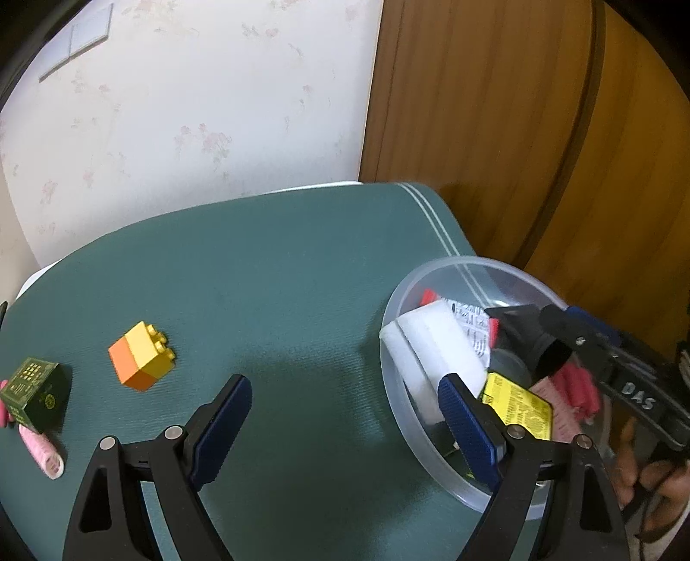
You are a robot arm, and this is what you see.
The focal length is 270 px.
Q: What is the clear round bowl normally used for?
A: Holding food or small items
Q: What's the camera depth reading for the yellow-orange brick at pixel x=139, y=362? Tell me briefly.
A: The depth is 13.5 cm.
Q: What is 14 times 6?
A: 84
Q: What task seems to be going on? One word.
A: Sorting
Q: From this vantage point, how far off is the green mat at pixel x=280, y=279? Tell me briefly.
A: Looks like 21.2 cm.
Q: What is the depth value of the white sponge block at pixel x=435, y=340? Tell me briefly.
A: The depth is 13.8 cm.
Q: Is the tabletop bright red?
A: No, the tabletop is dark green.
